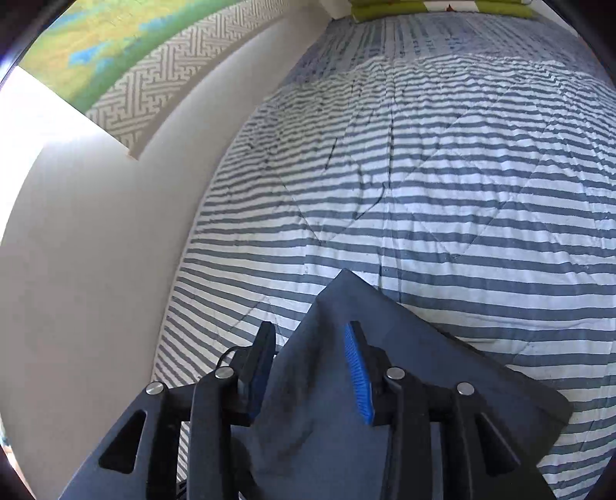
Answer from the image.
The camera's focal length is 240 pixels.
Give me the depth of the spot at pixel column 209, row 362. Somewhere near 33cm.
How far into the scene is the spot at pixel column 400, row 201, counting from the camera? Its depth is about 26cm.
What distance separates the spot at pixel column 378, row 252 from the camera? 25cm, roughly.
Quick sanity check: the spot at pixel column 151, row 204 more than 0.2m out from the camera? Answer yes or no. Yes.
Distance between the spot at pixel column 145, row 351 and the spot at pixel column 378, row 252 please 53cm or so.
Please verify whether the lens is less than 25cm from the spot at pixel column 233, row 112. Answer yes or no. No.
